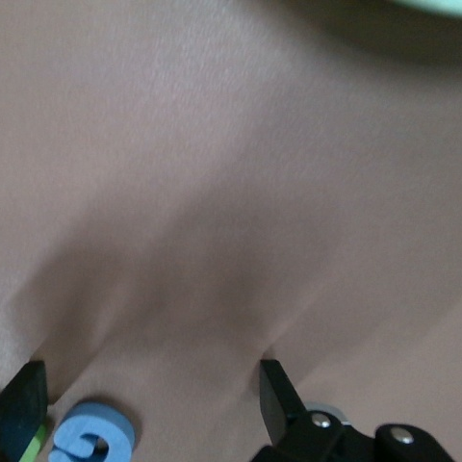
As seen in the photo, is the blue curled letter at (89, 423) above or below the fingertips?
below
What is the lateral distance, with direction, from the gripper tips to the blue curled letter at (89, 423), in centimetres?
left 2.3 cm
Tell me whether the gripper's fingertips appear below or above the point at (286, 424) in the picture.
above
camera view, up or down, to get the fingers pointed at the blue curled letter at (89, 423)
down
